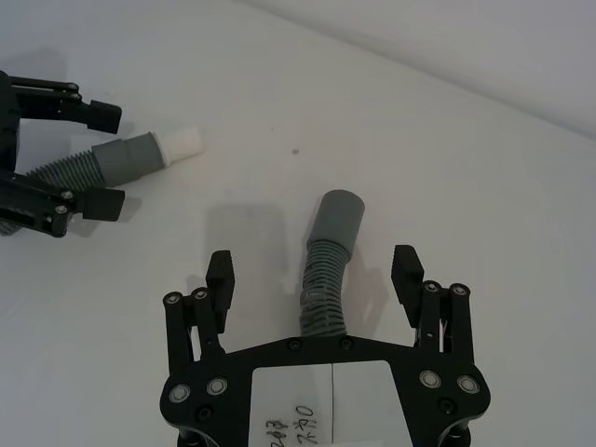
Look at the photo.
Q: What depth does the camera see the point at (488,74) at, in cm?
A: 33.0 cm
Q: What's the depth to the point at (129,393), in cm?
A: 17.2 cm
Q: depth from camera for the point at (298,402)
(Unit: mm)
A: 101 mm
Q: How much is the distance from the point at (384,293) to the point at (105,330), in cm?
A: 15.0 cm
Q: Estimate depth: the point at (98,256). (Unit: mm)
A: 205 mm
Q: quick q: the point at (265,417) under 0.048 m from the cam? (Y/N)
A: N
